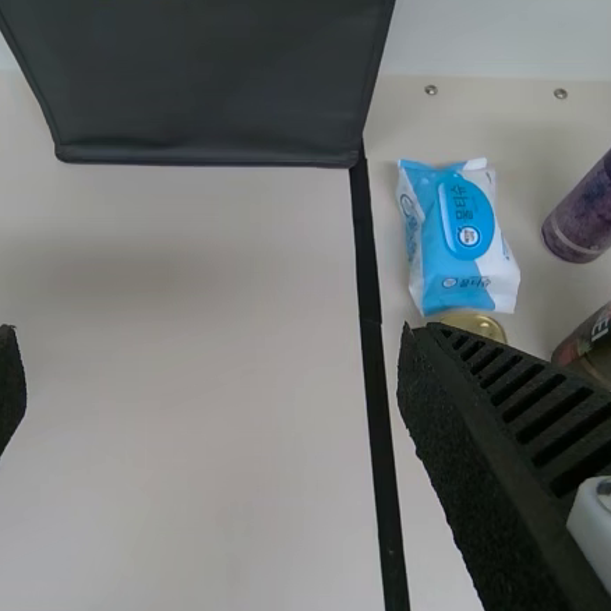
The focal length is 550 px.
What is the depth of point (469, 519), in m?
0.081
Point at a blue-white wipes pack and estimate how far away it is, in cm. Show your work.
Pixel: (462, 262)
Edge pixels: (406, 243), (500, 230)
Apparent size = √((500 - 406)² + (243 - 230)²) = 95 px
Actual size ≈ 7.7 cm
Distance = focal length × actual size / apparent size = 550 × 7.7 / 95 = 44.6 cm
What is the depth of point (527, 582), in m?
0.064
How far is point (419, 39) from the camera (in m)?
0.560
